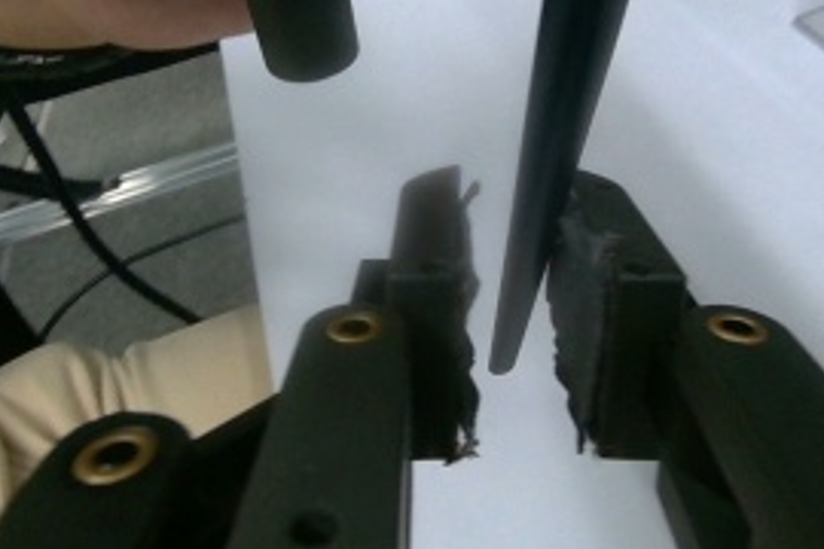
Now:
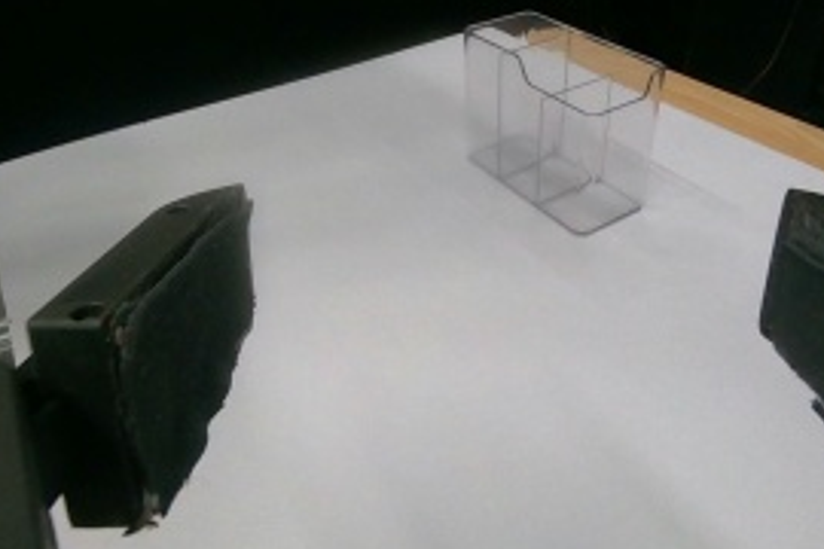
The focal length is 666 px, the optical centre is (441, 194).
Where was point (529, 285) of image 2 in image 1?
out of view
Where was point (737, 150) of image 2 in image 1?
out of view
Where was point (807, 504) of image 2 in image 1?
out of view
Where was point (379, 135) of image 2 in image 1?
out of view
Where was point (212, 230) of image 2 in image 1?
on the gripper
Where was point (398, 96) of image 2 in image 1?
out of view
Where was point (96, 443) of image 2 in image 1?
on the gripper
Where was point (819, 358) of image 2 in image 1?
on the gripper
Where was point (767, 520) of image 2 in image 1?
out of view
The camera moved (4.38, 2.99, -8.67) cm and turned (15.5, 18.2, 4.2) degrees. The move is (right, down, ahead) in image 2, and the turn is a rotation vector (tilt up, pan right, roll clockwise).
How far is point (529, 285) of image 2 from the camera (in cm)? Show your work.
Same point in image 1: out of view, so can't triangulate
Depth ≈ 38.2 cm
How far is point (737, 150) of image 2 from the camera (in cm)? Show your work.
Same point in image 1: out of view, so can't triangulate
Depth ≈ 49.7 cm
